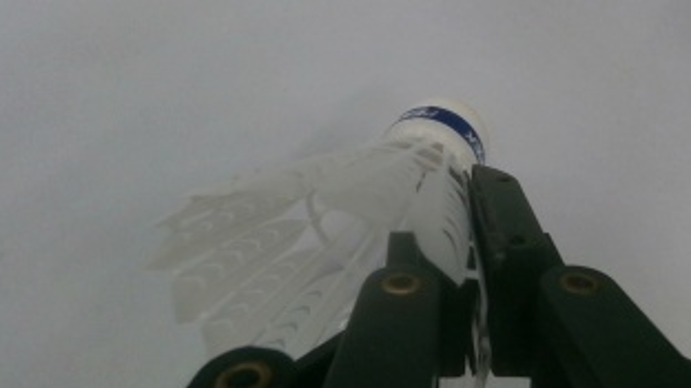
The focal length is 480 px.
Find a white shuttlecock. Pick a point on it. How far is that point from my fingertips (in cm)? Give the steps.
Where the fingertips would meet: pixel (458, 209), depth ≈ 11.4 cm
White shuttlecock: pixel (242, 273), depth ≈ 10.9 cm
Ahead = object depth - fingertip depth = 10.9 - 11.4 = -0.5 cm
Right of the fingertips ≈ -4.9 cm
Down from the fingertips ≈ 1.4 cm
Total distance = sqrt(ahead^2 + right^2 + down^2) = sqrt((-0.5)^2 + (-4.9)^2 + 1.4^2) = 5.1 cm
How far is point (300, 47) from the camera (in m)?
0.166
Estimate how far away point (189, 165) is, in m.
0.139
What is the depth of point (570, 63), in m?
0.195
